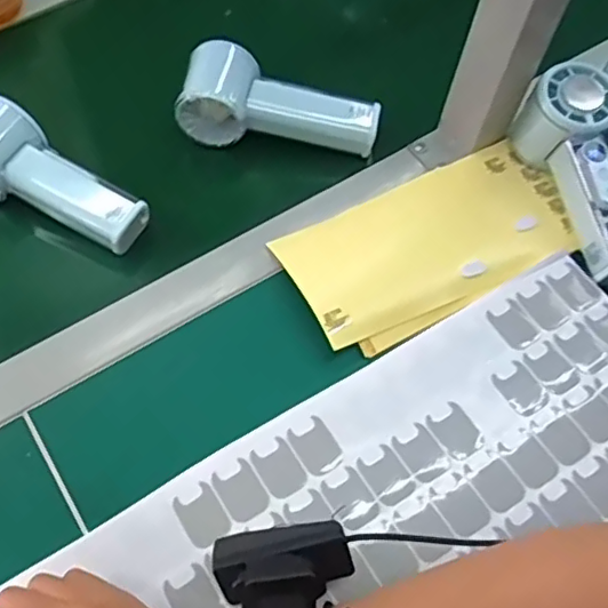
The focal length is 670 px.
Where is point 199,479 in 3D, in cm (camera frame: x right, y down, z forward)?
(-6.3, 10.5, 39.0)

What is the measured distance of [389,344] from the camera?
0.454 m

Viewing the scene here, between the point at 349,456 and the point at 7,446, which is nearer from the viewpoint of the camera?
the point at 349,456

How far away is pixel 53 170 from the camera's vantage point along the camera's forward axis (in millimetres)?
479

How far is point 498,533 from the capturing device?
0.395m

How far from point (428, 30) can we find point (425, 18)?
0.61 inches

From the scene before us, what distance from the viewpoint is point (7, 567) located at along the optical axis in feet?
1.280

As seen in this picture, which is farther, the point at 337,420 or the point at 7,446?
the point at 7,446

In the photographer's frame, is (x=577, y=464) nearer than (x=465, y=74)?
Yes

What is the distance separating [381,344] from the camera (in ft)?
1.491

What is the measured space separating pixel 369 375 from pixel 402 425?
0.124 ft

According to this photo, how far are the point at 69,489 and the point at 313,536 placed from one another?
0.533 ft

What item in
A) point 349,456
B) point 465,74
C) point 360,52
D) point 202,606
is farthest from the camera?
point 360,52

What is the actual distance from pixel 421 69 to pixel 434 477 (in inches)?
25.82

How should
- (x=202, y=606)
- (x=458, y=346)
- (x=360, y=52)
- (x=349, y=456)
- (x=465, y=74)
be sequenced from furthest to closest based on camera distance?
(x=360, y=52), (x=465, y=74), (x=458, y=346), (x=349, y=456), (x=202, y=606)

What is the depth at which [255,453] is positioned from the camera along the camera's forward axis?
40.0 centimetres

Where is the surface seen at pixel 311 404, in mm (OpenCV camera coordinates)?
(4, 64, 421)

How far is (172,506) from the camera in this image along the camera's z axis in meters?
0.382

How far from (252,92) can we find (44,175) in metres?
0.167

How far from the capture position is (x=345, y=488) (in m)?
0.398

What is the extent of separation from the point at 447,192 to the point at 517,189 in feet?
0.175

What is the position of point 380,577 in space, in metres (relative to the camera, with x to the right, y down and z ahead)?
(0.042, 0.155, 0.376)

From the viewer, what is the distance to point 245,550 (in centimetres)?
34.2
